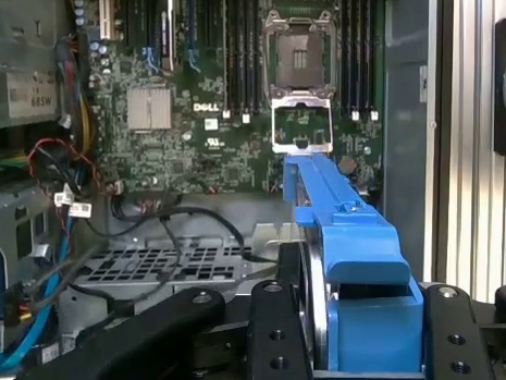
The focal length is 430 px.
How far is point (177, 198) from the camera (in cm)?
47.5
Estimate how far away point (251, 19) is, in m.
0.456
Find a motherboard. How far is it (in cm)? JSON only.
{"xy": [232, 31], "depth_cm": 45.5}
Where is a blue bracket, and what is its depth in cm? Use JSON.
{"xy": [374, 332], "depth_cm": 10.4}
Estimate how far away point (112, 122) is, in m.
0.457
